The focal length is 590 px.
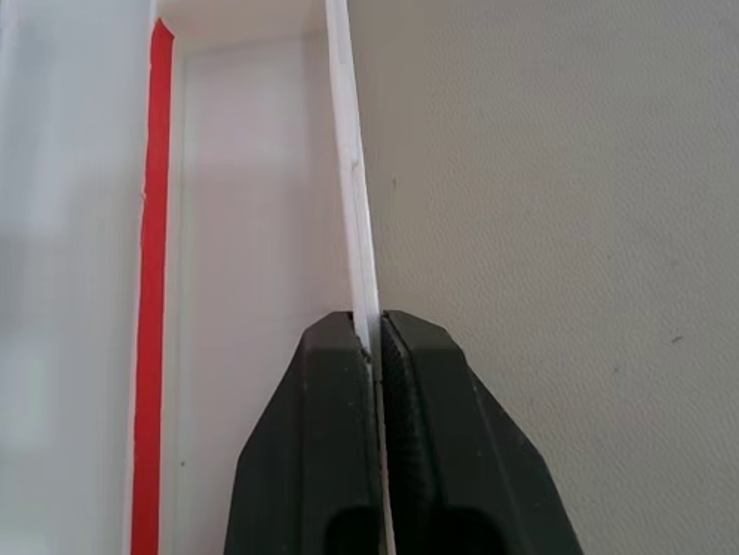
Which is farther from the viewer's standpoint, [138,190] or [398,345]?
[138,190]

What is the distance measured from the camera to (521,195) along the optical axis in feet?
0.359

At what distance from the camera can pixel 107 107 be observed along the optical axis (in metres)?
0.123

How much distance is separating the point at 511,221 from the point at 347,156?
3.2 centimetres

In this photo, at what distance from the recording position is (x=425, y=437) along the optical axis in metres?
0.065

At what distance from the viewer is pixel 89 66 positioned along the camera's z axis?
125mm

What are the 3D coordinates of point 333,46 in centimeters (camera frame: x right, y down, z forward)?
(-0.7, -4.5, 11.5)

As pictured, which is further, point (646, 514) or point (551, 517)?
point (646, 514)

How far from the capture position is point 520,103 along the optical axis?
0.380 feet

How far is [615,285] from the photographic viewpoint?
0.338 ft

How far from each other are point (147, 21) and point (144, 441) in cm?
8.9

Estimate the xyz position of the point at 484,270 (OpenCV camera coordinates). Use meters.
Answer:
(0.020, -0.001, 0.105)

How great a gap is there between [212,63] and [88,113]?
0.029m

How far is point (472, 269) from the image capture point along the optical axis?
10.5 centimetres

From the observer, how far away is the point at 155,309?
107 millimetres

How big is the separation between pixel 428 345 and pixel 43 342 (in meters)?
0.072

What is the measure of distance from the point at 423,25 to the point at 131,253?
0.247 ft

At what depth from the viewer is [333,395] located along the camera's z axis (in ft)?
0.225

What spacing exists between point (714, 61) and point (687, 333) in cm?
5.5

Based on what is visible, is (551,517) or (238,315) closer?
(551,517)

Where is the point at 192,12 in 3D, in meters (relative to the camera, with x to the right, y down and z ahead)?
(-0.038, -0.056, 0.123)
